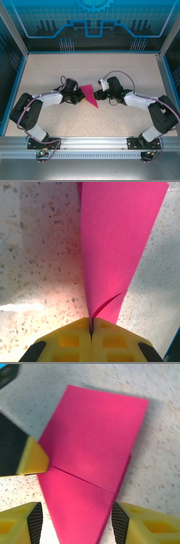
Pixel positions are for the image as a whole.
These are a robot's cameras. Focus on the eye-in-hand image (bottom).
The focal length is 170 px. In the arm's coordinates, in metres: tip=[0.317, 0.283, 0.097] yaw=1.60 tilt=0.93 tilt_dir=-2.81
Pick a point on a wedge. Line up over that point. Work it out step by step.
Wedge: at (91, 450)
Where the gripper would land: (106, 514)
Offset right in the picture ~ -0.008 m
Offset up in the picture ~ 0.062 m
Picture right, in the arm's axes = (cos(yaw), sin(yaw)) = (cos(1.60), sin(1.60)) = (-0.029, 1.000)
Picture up, in the arm's axes = (-sin(yaw), cos(yaw)) = (-1.000, -0.029)
Move = offset right * picture right + offset up * picture up = -0.008 * (-0.029, 1.000) + 0.062 * (-1.000, -0.029) = (-0.062, -0.010) m
Target = tip + move = (0.317, 0.283) + (-0.062, -0.010) = (0.255, 0.273) m
Distance to move = sqrt((-0.062)**2 + (-0.010)**2) = 0.063 m
Lined up already (within 0.02 m)? 0.063 >= 0.02, so no
